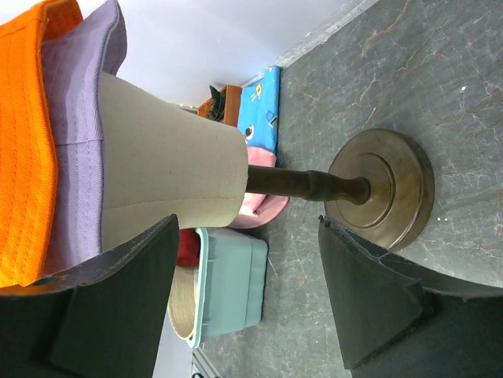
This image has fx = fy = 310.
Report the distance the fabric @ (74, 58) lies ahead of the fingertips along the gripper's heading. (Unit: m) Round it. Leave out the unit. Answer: 0.06
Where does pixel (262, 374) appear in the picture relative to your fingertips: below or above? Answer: Below.
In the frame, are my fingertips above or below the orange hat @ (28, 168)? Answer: Below.
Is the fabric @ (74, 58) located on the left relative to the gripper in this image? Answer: Yes.
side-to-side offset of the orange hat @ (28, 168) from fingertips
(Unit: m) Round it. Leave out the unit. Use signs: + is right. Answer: -0.10
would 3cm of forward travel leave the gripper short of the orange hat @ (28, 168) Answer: No.
